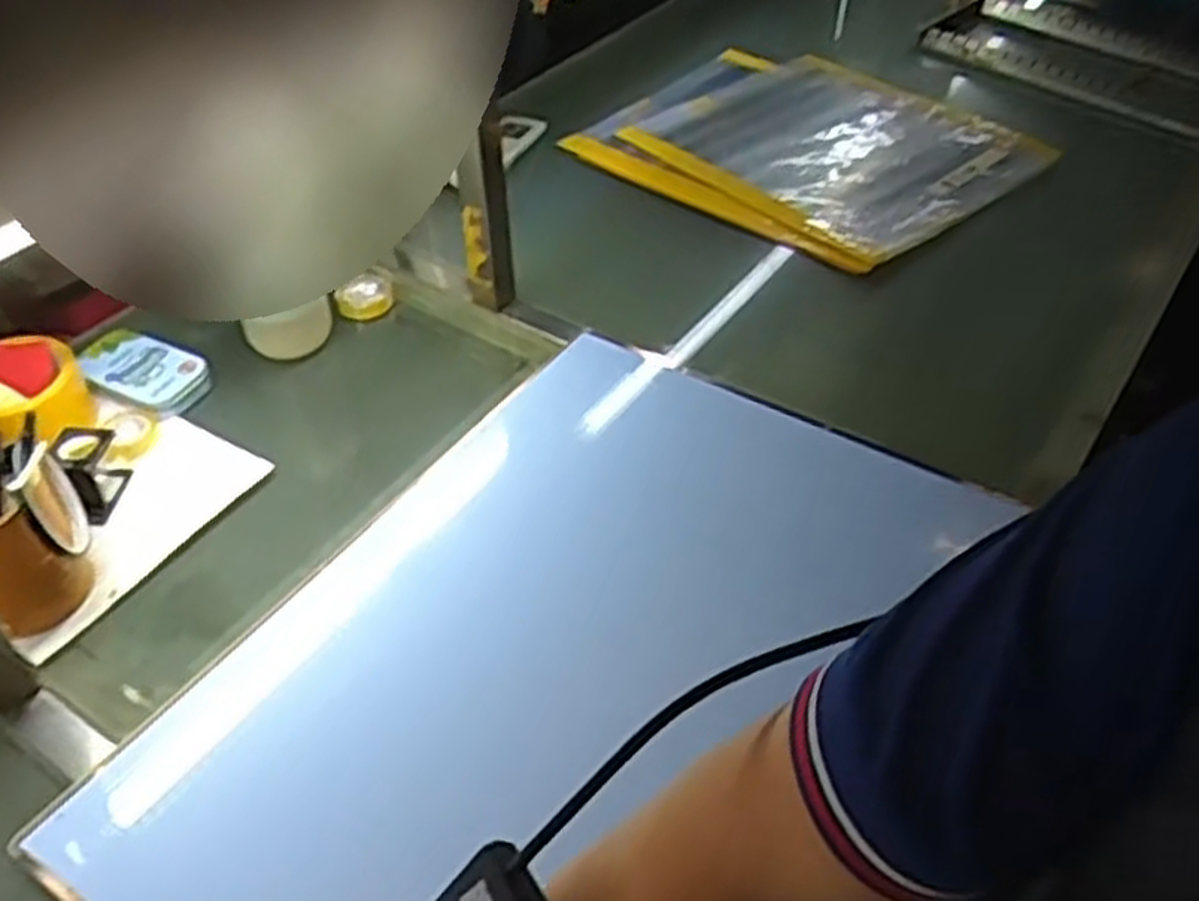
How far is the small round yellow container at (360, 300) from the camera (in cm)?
97.5
